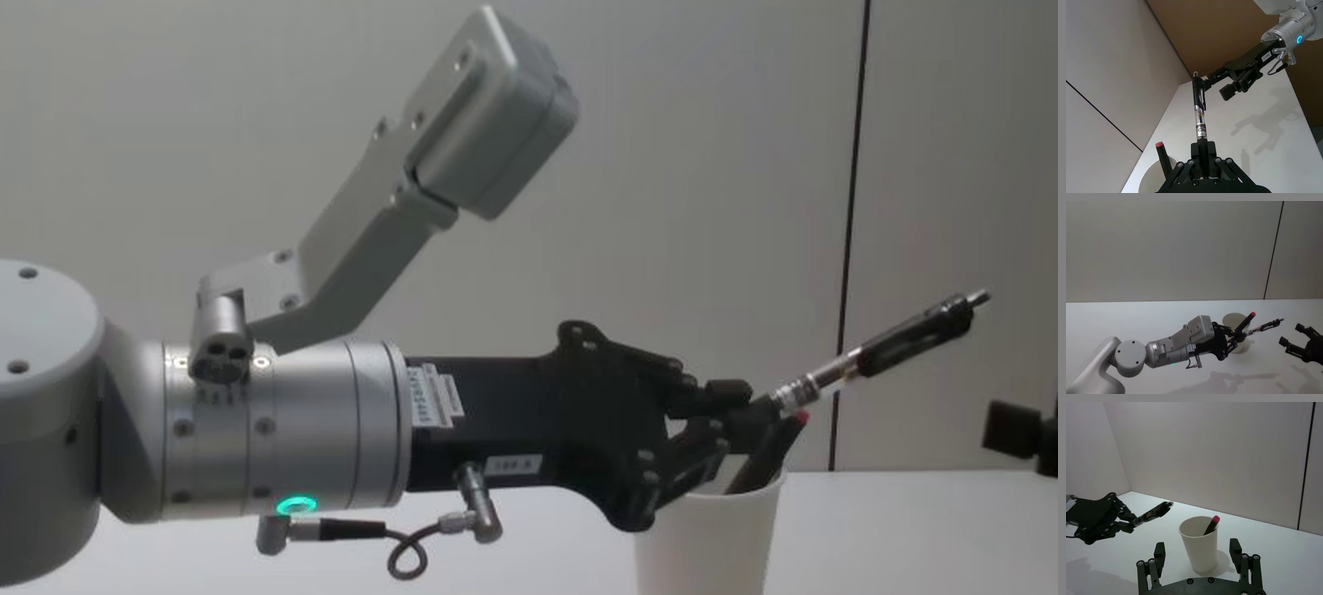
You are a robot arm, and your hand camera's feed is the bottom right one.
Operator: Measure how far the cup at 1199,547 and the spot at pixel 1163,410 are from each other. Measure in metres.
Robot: 0.528
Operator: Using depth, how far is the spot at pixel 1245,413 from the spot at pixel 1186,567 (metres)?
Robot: 0.434
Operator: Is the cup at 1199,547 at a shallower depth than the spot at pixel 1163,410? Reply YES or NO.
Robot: YES.
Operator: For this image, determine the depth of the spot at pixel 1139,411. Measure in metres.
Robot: 0.684
